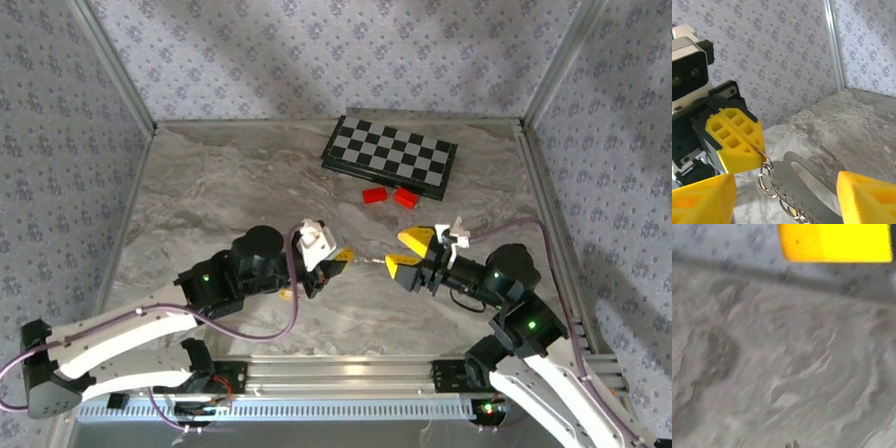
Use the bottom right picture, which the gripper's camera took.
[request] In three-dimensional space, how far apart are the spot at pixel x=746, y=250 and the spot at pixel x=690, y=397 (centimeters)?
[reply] 35.8
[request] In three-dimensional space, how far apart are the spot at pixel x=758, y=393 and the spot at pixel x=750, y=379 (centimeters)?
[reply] 2.6
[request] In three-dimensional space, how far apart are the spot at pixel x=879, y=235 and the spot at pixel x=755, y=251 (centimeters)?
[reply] 62.1
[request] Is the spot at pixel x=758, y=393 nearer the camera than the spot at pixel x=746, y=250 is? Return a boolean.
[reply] True
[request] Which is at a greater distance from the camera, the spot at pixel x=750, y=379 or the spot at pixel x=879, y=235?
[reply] spot at pixel x=750, y=379
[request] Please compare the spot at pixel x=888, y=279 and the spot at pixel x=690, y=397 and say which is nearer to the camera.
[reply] spot at pixel x=690, y=397
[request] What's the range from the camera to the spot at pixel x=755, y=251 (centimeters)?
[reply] 77.7
